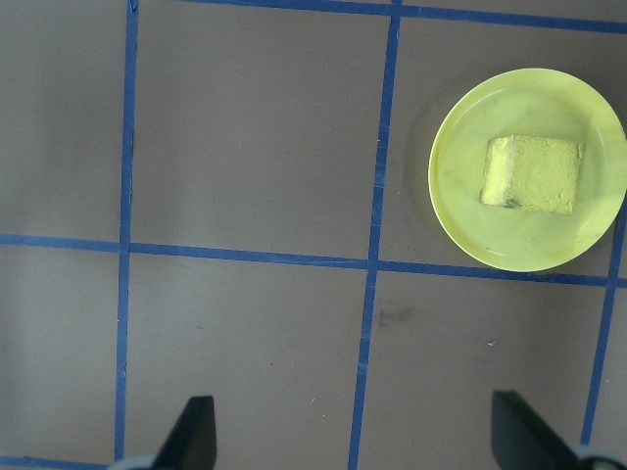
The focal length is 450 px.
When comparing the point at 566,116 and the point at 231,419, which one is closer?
the point at 566,116

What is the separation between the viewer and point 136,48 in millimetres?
420

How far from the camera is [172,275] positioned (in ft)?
1.47

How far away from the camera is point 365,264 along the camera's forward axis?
0.45 m

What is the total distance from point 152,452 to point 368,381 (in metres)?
0.24

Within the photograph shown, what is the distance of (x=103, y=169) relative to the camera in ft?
1.43

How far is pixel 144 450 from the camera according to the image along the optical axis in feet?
1.55

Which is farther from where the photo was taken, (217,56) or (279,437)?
(279,437)

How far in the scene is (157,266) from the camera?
0.45 m

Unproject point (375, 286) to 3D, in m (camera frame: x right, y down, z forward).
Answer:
(0.058, 0.051, 0.448)

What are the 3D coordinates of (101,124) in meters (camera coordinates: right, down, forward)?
(-0.205, -0.104, 0.429)

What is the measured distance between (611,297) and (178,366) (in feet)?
1.44

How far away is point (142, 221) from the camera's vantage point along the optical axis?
441 millimetres

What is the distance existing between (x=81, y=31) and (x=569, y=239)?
49.8cm

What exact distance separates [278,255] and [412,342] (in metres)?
0.16

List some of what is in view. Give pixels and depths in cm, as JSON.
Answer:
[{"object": "yellow block", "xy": [535, 174], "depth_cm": 37.1}, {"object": "yellow plate", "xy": [461, 211], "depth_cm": 43.3}]

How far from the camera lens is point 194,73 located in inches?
16.63
